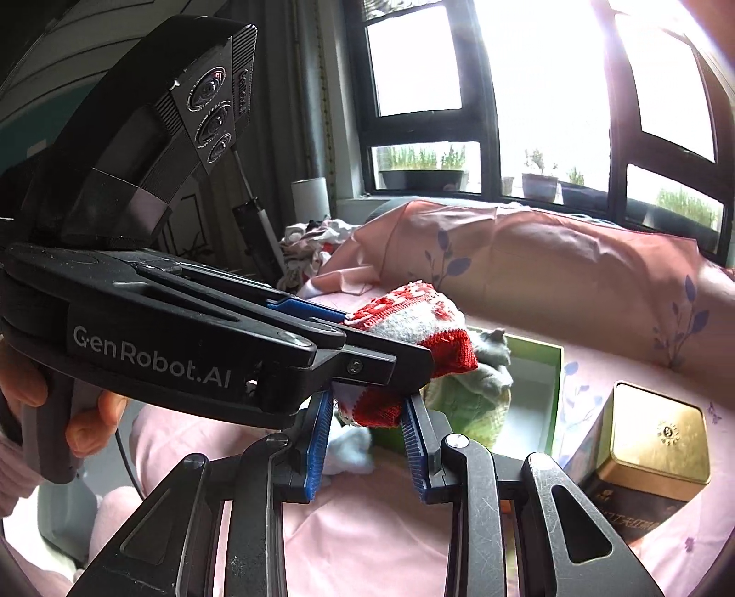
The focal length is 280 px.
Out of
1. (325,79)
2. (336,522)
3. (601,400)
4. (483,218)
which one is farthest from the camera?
(325,79)

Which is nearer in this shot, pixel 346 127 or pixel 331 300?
pixel 331 300

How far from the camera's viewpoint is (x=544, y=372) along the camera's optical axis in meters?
0.354

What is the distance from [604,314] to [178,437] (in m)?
0.771

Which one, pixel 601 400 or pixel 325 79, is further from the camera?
pixel 325 79

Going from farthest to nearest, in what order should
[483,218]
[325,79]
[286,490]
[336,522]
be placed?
[325,79] → [483,218] → [336,522] → [286,490]

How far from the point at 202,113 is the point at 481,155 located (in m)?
1.247

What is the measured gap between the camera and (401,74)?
0.992m

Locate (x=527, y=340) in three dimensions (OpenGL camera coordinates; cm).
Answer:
(22.9, -3.7, -35.2)

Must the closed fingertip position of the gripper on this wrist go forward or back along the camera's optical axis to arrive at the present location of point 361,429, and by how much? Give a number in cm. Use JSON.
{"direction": "forward", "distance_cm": 13.9}

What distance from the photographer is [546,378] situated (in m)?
0.354

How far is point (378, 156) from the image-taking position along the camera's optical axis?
133.6cm

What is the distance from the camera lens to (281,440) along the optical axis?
0.257 ft

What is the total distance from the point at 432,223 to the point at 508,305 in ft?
0.856

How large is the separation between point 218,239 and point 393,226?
197.0cm

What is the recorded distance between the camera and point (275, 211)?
1490mm

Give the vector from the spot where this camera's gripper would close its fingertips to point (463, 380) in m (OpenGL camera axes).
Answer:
(0.104, -0.034, -0.154)

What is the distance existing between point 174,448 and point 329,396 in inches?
14.55

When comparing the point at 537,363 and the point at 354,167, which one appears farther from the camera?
the point at 354,167

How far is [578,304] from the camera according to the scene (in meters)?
0.443

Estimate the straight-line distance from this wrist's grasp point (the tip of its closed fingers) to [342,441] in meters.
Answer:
0.153

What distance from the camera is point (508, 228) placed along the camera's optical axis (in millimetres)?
531

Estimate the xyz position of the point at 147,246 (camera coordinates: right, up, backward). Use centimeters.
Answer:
(-8.9, 2.8, -8.8)

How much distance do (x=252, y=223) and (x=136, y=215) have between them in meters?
1.361

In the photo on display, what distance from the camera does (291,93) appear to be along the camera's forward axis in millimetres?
1064

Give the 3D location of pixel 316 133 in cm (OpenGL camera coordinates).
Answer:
(-23.8, 88.2, -116.4)

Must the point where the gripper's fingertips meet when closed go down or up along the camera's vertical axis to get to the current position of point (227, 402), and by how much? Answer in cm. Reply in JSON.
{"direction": "up", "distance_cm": 1.9}
